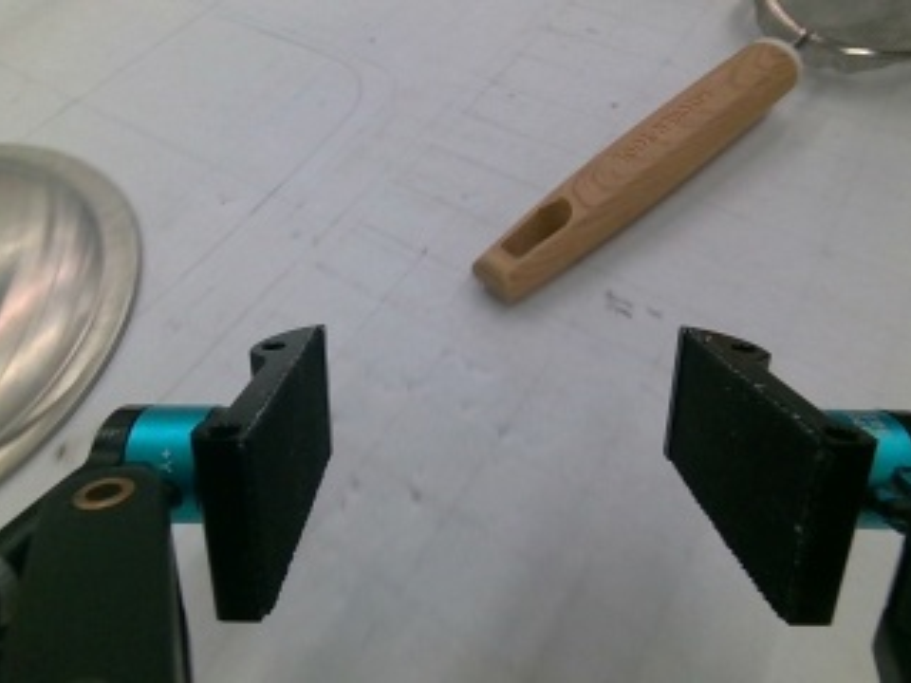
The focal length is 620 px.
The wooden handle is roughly 21 millimetres across.
